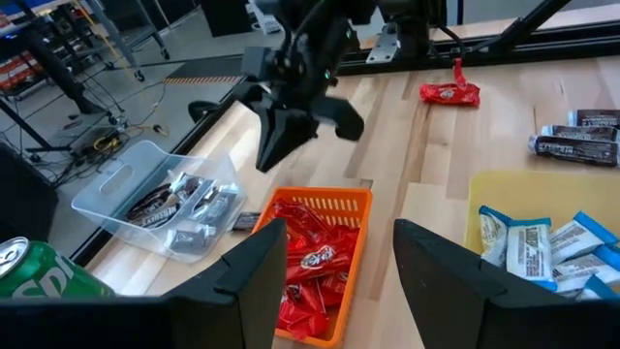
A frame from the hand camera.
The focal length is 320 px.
- which way to nudge the arm for the dark brown candy bar at pixel (588, 151), left or right
- For the dark brown candy bar at pixel (588, 151), it's right.
- What lateral and vertical jog brings the TCP onto the line toward the piled red candy at pixel (322, 242)?
- The move is 0.1cm to the left and 11.3cm down.
- how far is the orange bin at pixel (341, 205) in front of gripper along the direction its pointing
- The orange bin at pixel (341, 205): 20.8cm.
- What advance is still needed to bring the fingertips level with the yellow bin at pixel (528, 194)?
- 16.4cm from the fingertips.
- gripper to the yellow bin at pixel (528, 194): go left or go right?
- Right, I think.
- Gripper pointing at the orange bin at pixel (341, 205) with under 4cm of offset from its axis? (Y/N)
- N.
- How far should the end effector advance along its axis to be level with the dark brown candy bar at pixel (588, 151)?
- I'd say 22.6cm.
